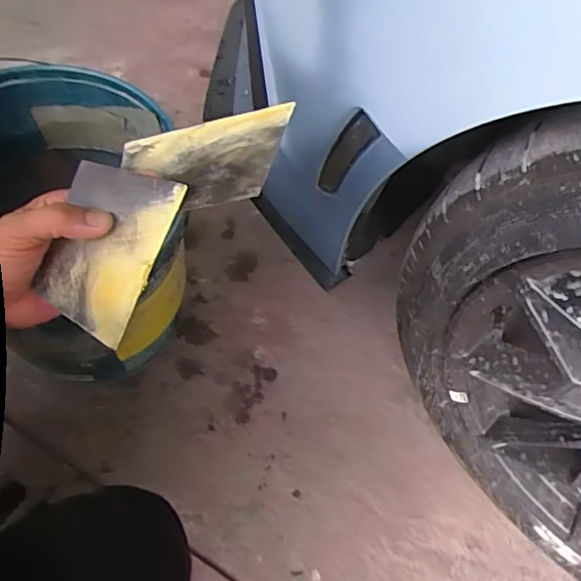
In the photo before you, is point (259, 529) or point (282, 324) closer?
point (259, 529)

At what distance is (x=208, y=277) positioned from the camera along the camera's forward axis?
926mm

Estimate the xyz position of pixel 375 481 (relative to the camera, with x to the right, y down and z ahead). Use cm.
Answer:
(11.9, 26.7, 77.8)

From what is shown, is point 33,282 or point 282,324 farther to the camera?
point 282,324

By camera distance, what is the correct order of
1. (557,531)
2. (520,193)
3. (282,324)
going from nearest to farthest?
(520,193) → (557,531) → (282,324)

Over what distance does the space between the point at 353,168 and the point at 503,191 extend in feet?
0.45

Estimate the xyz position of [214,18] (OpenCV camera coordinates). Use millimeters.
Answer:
(-171, -612, 1255)

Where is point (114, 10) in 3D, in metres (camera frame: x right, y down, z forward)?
(-0.404, -0.643, 1.278)

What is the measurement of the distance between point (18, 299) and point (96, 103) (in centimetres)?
37.5

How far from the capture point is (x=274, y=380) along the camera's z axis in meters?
0.84

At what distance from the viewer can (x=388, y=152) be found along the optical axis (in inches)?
17.69

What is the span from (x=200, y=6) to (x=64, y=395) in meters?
0.98

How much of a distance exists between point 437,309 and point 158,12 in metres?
1.06

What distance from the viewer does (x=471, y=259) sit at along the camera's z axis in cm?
47.7

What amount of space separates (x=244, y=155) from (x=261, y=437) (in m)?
0.50

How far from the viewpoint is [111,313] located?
391mm

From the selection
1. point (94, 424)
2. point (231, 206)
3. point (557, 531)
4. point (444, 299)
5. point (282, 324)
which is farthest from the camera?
point (231, 206)

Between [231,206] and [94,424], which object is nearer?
[94,424]

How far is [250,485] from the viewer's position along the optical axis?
767 mm

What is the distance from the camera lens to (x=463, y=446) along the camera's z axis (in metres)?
0.70

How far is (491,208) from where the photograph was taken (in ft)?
1.43

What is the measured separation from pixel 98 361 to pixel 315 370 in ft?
1.03

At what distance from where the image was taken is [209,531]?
2.398ft
